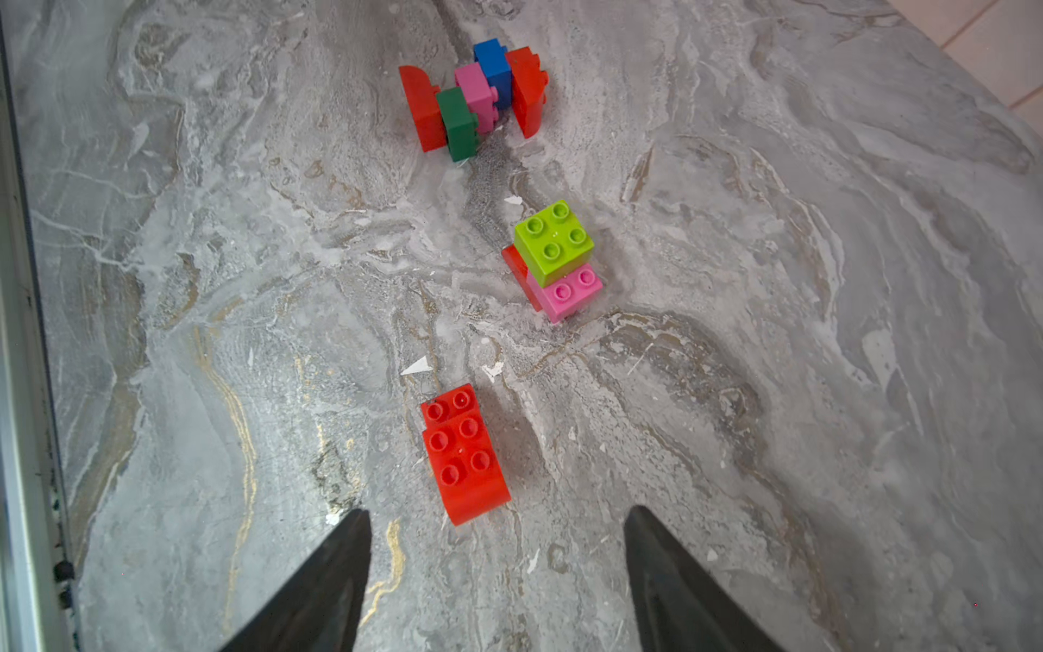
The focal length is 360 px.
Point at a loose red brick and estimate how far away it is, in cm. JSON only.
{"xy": [463, 451], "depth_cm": 18.6}
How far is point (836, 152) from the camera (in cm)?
27.5
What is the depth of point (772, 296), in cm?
24.5
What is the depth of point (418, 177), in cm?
27.6
